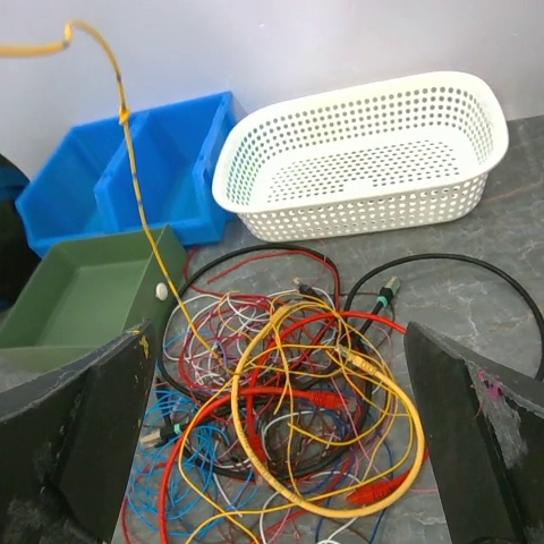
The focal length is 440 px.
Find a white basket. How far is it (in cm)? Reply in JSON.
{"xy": [394, 153], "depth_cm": 64.7}
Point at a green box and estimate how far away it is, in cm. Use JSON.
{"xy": [92, 288], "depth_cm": 64.3}
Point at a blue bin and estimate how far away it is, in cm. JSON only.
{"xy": [178, 138], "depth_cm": 74.9}
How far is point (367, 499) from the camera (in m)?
0.358
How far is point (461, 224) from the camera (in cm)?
53.1
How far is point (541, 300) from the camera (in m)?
0.440
